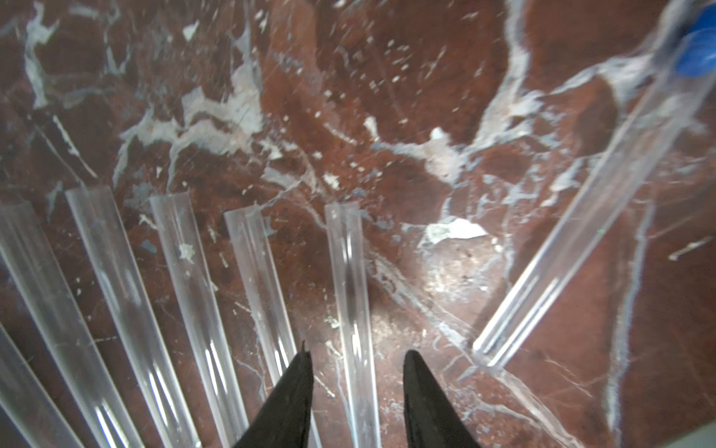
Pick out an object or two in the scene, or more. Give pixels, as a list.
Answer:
- blue stopper (696, 53)

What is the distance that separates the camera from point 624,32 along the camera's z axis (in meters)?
0.102

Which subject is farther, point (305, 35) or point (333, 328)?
point (333, 328)

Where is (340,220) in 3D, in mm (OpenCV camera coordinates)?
(-8, -1, 121)

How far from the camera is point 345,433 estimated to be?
0.458ft

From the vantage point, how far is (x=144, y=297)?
0.132m

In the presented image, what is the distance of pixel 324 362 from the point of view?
133 mm

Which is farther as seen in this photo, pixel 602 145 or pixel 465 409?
pixel 465 409

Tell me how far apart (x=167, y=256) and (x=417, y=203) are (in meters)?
0.129

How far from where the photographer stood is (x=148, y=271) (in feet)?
0.429

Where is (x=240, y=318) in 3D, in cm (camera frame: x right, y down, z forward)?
(-6.1, 4.7, 13.2)

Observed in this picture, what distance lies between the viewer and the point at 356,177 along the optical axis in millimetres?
118

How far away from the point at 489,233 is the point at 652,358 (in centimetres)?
10.2

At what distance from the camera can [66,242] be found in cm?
13.1

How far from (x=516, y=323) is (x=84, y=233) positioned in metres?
0.222

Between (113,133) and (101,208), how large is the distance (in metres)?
0.035

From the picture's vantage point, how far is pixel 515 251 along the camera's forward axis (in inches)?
4.67
